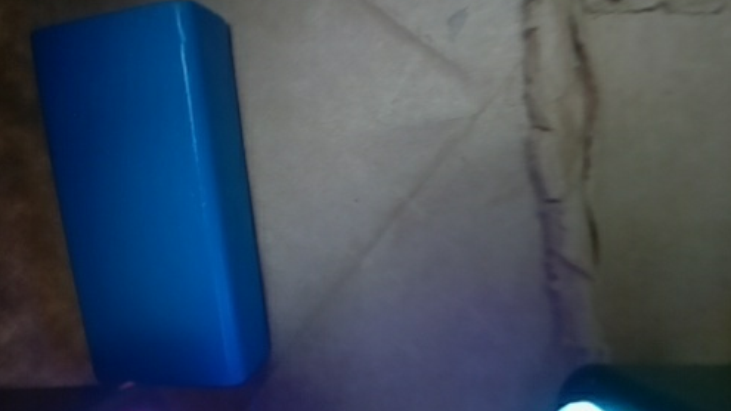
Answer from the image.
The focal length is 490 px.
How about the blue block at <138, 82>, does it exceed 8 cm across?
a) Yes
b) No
b)
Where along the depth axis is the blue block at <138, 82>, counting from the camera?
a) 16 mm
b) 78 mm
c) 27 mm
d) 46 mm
b)
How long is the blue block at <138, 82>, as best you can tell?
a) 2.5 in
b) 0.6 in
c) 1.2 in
a)
